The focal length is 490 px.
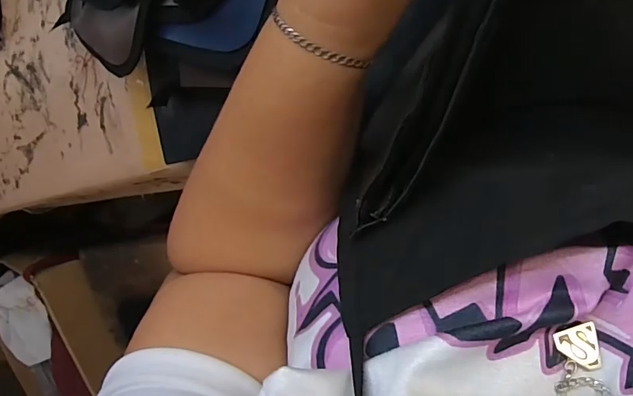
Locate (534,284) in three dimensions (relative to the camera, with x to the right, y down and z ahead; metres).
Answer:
(0.077, 0.031, 0.160)

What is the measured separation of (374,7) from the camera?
175 mm

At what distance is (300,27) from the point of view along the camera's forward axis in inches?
7.53

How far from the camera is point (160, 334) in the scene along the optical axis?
0.22 m

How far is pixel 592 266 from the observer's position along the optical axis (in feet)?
0.50

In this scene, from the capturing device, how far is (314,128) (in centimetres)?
22.1

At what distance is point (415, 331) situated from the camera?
172 millimetres

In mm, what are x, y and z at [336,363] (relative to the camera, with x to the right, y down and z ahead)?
(5, 63, 181)

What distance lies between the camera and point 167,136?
38.6 centimetres

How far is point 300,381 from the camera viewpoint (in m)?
0.17

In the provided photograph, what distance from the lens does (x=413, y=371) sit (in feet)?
0.50
